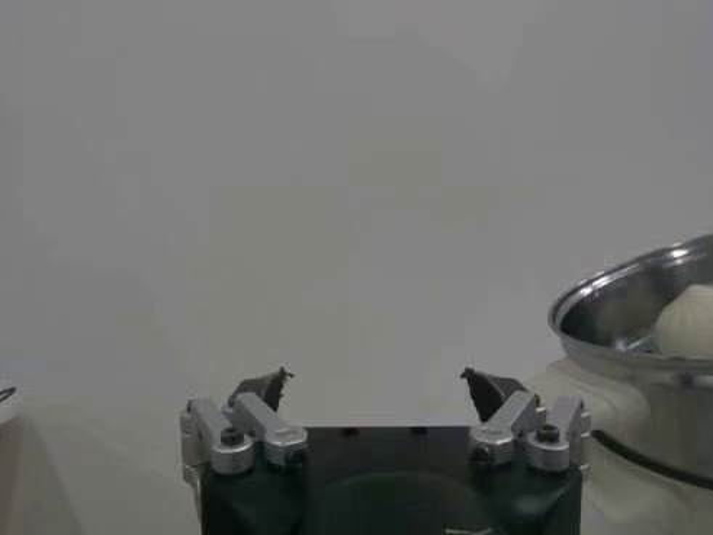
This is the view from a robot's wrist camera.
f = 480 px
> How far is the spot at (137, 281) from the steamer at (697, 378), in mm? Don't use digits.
Six hundred five millimetres.
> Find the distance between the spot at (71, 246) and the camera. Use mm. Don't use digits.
Six hundred twenty-three millimetres.
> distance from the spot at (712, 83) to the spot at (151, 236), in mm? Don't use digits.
Seven hundred forty millimetres.
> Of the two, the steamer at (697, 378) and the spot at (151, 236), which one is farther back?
The spot at (151, 236).
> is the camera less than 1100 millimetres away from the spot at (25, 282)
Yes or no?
Yes.
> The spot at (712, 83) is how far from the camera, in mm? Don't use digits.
Six hundred one millimetres.
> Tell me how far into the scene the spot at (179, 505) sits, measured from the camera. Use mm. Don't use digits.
Six hundred seventy-two millimetres.
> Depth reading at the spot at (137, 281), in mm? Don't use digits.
Six hundred twenty-seven millimetres.
